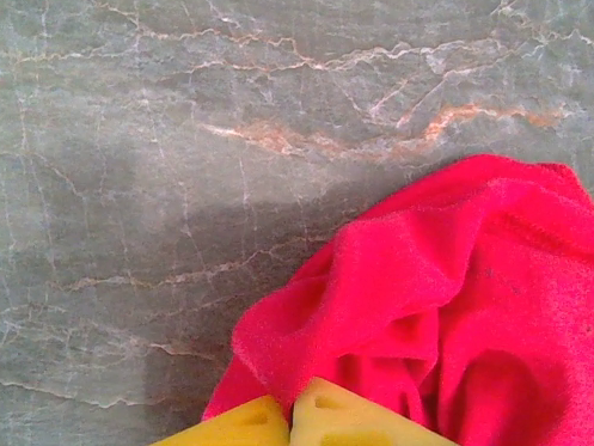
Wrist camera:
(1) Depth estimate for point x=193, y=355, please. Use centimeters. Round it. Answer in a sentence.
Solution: From the lens, point x=193, y=355 is about 17cm away.
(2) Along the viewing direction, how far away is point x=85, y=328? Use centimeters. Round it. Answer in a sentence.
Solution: The camera sees point x=85, y=328 at a depth of 15cm.
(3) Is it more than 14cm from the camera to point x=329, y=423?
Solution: no
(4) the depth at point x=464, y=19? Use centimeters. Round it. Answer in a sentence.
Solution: From the lens, point x=464, y=19 is about 20cm away.
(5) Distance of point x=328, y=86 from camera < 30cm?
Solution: yes
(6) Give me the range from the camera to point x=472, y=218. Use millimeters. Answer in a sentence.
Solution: Seen from the camera, point x=472, y=218 lies at a depth of 156mm.
